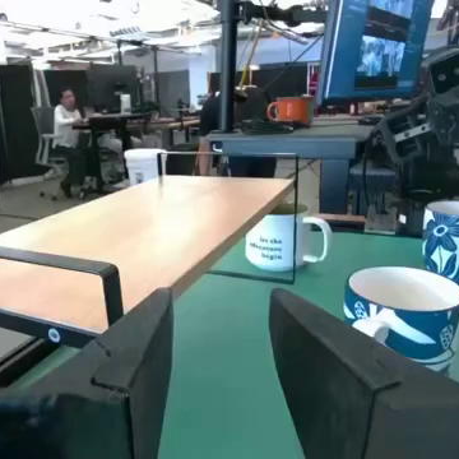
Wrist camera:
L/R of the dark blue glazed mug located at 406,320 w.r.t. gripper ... right
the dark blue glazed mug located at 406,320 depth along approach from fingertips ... 0.14 m
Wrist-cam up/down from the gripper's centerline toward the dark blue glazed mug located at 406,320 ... down
